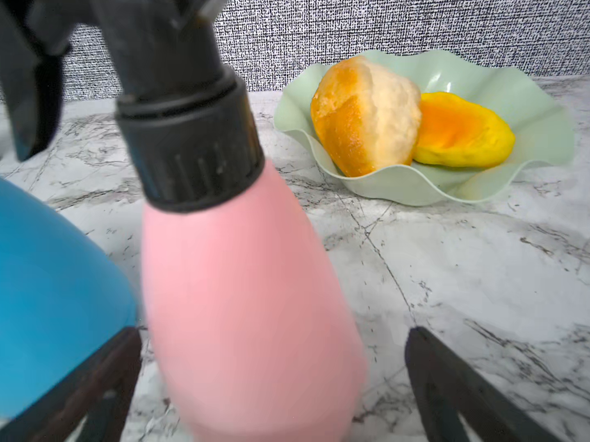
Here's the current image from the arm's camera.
How far is the pink spray bottle @ x=245, y=291 laterally from where the fingertips are?
Answer: Left 0.009m.
Should the end effector go left or right so it's aligned with the black spray nozzle @ x=130, y=35?
a: right b: left
Answer: b: left
What two moves in the plane perpendicular to the gripper's axis would put the TCP in line with the green wavy plate @ x=509, y=90?
a: left 0.210m; down 0.052m b: left 0.210m; up 0.052m c: right 0.210m; down 0.052m d: right 0.210m; up 0.052m
Answer: d: right 0.210m; up 0.052m
In the camera on the hand, the black spray nozzle @ x=130, y=35 is how much up or down from the gripper center line?
a: down 0.089m b: up 0.089m
Answer: b: up 0.089m
